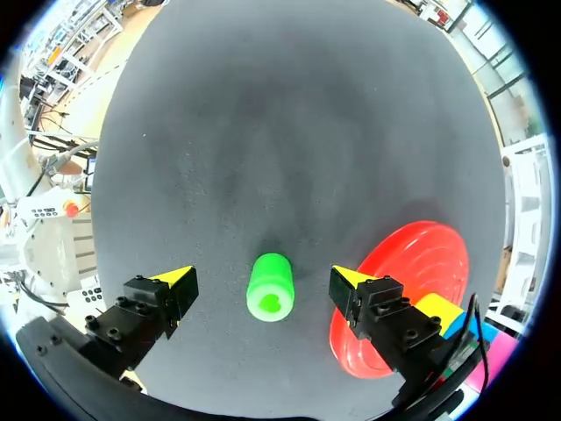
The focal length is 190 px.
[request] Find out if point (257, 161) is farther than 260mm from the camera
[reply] no
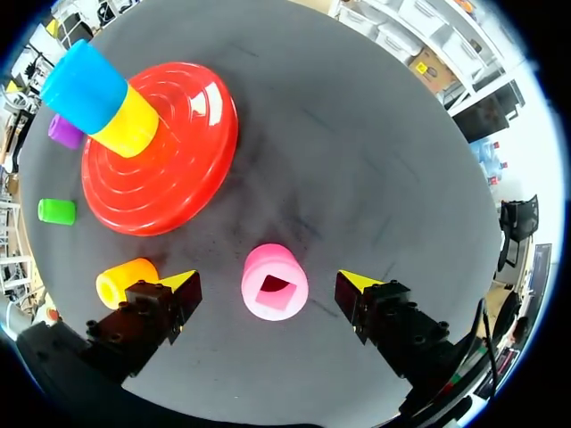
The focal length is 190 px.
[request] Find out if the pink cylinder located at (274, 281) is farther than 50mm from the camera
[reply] yes
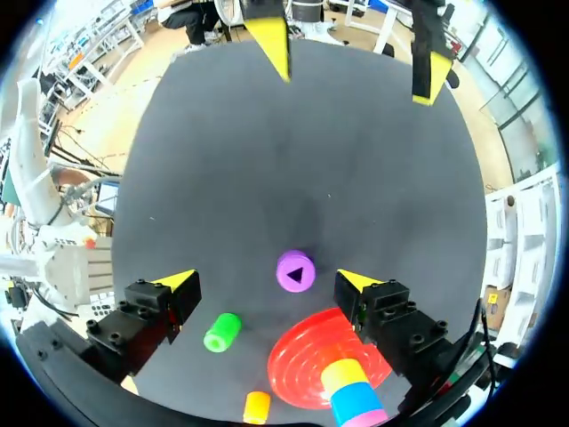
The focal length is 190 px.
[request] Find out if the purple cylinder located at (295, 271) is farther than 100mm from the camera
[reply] yes
